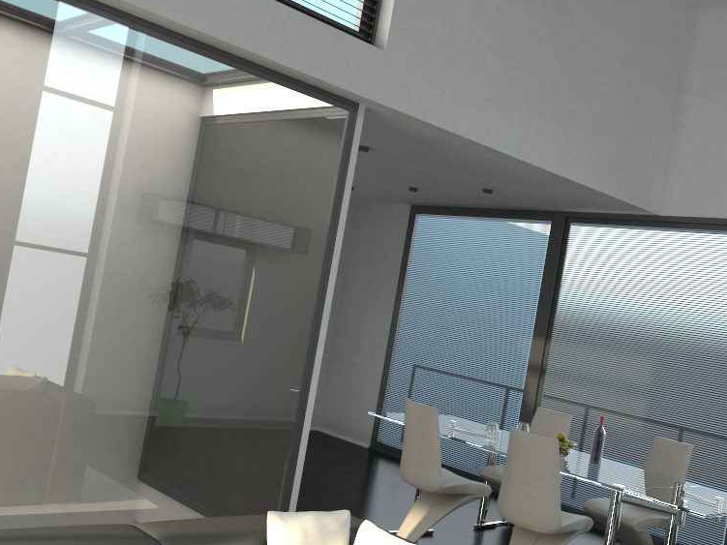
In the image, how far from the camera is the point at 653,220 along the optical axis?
7.22m

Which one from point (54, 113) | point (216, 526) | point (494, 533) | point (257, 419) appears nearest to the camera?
point (216, 526)

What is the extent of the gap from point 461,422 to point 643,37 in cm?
339

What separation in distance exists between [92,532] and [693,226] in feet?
18.5

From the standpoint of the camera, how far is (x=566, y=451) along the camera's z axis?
5.72 metres

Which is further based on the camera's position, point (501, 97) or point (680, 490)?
point (501, 97)

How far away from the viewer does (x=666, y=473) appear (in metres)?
5.86

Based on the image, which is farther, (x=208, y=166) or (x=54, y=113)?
(x=208, y=166)

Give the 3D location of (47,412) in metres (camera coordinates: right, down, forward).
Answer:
(-1.45, 0.65, 4.01)

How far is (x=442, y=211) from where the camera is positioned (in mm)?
9055

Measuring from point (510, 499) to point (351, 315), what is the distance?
4.98 m

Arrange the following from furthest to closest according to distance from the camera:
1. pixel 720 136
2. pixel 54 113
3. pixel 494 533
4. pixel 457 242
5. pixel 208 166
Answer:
pixel 457 242, pixel 720 136, pixel 494 533, pixel 208 166, pixel 54 113

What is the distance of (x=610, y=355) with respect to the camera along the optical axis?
24.1 ft

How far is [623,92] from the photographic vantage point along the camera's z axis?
6.66 metres

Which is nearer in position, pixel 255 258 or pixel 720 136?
pixel 255 258

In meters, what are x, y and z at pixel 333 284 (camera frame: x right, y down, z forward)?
(-0.18, 0.07, 5.07)

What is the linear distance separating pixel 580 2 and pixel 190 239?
138 inches

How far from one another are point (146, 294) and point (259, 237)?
72cm

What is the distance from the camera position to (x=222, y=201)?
14.9ft

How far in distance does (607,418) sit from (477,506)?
4.39 feet

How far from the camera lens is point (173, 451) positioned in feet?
14.7

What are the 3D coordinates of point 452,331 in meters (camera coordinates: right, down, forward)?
(0.91, 0.60, 8.72)

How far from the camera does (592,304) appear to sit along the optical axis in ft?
24.8
